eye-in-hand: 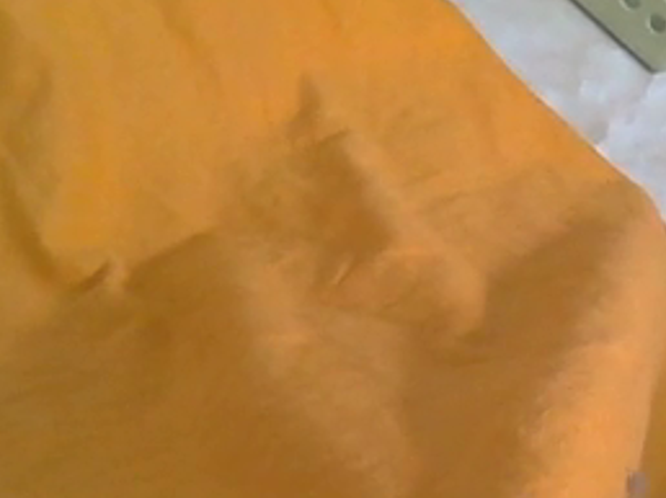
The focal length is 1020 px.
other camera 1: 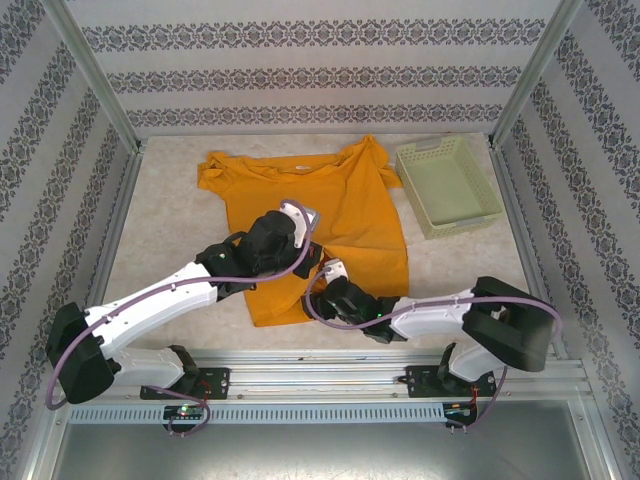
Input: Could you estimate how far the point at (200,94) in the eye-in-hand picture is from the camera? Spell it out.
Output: Thirty-five centimetres.
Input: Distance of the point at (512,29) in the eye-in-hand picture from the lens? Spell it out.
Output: Forty-two centimetres.
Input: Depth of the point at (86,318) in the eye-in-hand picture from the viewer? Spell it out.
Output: Thirty centimetres.
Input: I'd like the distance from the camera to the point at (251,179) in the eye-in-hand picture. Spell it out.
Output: Thirty-four centimetres.
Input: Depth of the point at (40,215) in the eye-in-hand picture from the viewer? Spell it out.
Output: Thirty-one centimetres.
